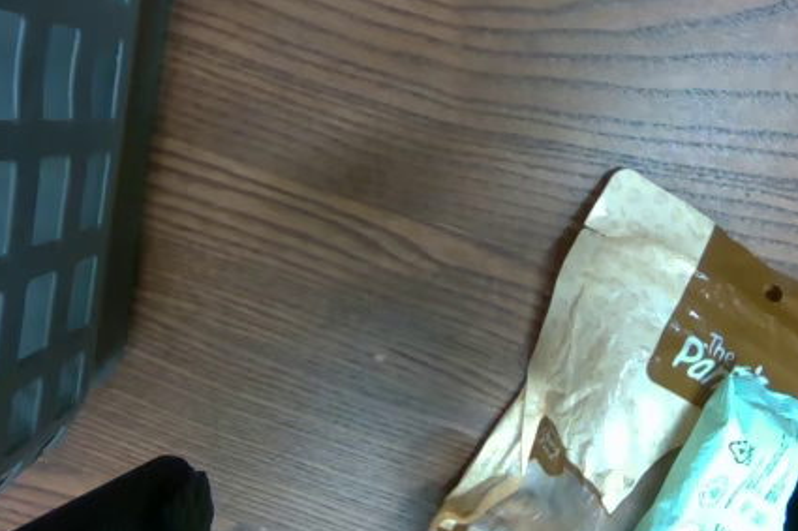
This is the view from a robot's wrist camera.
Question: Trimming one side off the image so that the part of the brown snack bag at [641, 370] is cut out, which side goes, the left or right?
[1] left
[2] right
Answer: [2] right

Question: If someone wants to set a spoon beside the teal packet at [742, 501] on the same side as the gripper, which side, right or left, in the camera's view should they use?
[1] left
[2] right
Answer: [1] left

